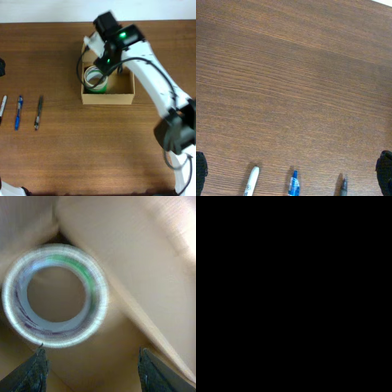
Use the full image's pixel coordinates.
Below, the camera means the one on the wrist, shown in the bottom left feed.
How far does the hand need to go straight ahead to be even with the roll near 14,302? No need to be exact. That'd be 0.08 meters.
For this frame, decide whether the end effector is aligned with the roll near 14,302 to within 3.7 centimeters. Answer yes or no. no
